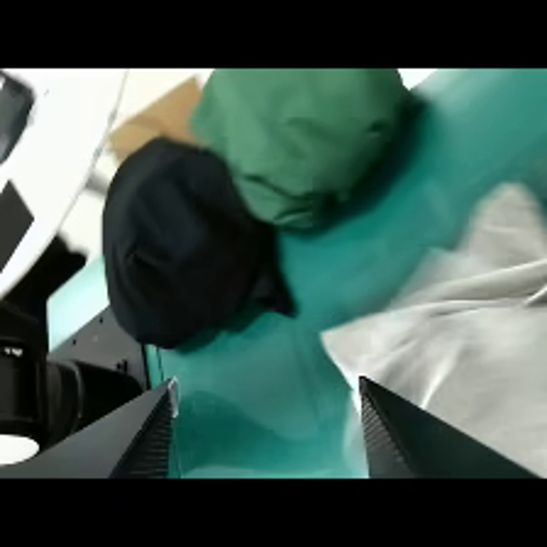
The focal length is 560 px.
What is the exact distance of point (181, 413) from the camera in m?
0.507

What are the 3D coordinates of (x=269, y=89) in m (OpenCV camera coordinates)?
(0.025, -0.168, 0.438)

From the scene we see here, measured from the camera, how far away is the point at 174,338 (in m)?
0.512

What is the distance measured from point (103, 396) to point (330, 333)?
22.8 centimetres

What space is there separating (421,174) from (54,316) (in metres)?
0.493

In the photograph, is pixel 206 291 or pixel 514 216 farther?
pixel 206 291

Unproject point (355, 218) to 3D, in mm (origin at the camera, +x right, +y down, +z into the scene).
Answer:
(92, -67, 437)

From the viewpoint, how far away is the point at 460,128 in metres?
0.401

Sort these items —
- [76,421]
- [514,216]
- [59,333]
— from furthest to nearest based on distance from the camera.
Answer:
[59,333], [76,421], [514,216]

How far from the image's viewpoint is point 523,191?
0.354 metres

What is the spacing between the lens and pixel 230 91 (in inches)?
18.15

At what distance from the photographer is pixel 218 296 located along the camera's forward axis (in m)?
0.480

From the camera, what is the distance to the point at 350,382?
0.376 metres

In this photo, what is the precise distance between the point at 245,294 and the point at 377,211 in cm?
12.9

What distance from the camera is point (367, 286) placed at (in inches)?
16.10

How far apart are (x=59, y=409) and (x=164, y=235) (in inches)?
6.72

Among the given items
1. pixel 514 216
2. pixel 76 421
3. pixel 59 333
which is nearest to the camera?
pixel 514 216

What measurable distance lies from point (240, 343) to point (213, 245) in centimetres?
8.7

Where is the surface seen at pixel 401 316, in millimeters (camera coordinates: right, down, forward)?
(108, 8, 369)

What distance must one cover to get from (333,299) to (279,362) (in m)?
0.067

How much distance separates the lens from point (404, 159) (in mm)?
425

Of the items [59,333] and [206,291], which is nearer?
[206,291]
